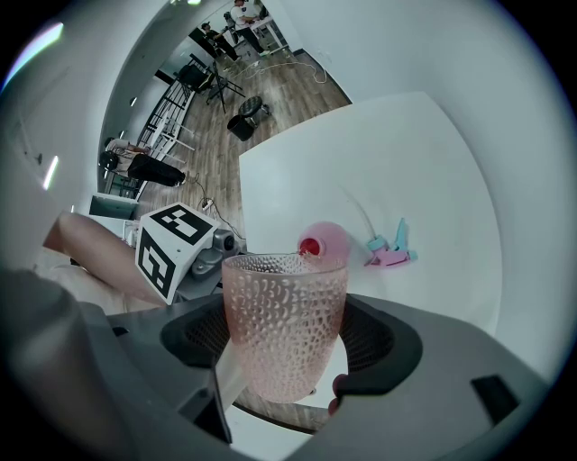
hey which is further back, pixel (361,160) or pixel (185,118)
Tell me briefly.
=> As for pixel (361,160) and pixel (185,118), the farther away is pixel (185,118).
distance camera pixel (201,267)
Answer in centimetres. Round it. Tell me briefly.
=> Pixel (201,267) sits 11 centimeters from the camera.
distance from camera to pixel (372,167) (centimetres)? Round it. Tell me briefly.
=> Measured from the camera, pixel (372,167) is 24 centimeters away.
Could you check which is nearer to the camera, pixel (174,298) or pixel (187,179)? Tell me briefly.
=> In the comparison between pixel (174,298) and pixel (187,179), the closer to the camera is pixel (174,298).
